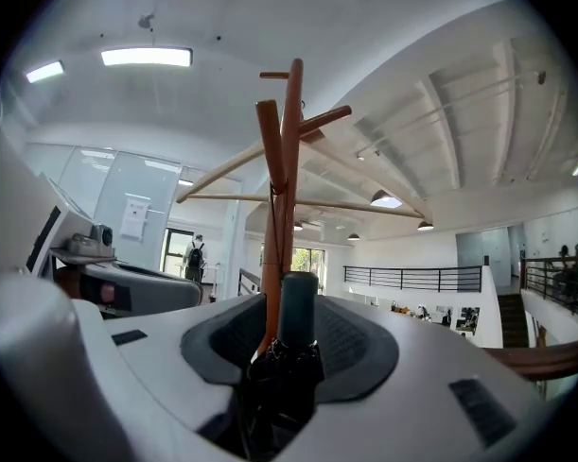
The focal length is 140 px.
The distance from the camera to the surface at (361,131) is 2.16 m.
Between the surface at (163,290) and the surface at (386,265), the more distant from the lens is the surface at (386,265).
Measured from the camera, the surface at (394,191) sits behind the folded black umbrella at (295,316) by 0.06 m.
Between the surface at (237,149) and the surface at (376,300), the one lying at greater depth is the surface at (376,300).
